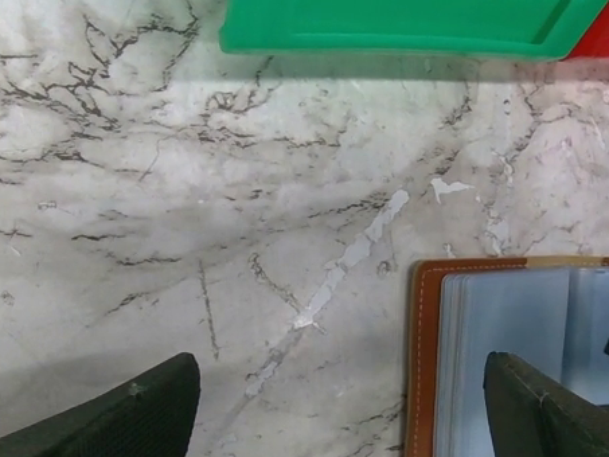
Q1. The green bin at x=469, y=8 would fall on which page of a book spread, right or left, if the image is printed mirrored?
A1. left

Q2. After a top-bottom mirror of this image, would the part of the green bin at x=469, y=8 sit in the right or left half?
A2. right

